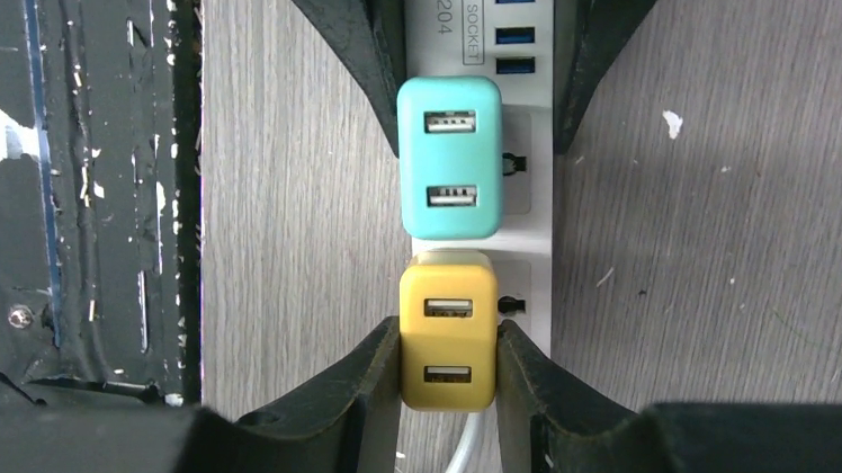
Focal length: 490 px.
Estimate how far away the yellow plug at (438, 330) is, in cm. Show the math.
Actual size ~ 2.5 cm
Edges: (400, 330), (495, 330)
Apparent size = 495 - 400 = 95 px
Distance = focal length * actual size / apparent size = 490 * 2.5 / 95 = 12.9 cm
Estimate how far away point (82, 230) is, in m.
0.218
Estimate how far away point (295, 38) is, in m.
0.193
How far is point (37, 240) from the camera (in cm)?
21.8
